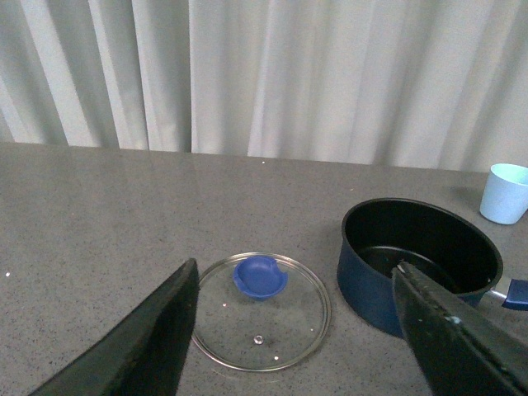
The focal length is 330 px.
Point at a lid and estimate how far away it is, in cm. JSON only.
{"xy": [260, 309], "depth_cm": 38.4}
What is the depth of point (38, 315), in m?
0.371
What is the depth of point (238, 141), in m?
0.747
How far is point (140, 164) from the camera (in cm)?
70.9
